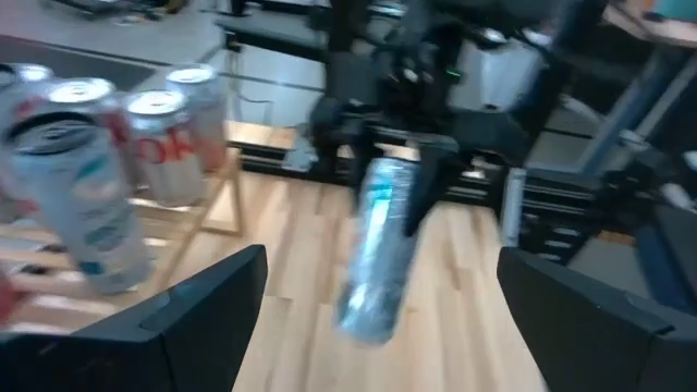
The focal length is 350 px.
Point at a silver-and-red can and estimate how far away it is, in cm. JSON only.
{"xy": [192, 80], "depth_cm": 38.8}
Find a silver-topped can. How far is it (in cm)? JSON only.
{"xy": [368, 305], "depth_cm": 29.2}
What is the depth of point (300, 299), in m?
0.530
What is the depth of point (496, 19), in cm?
23.3
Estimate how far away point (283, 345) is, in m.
0.474
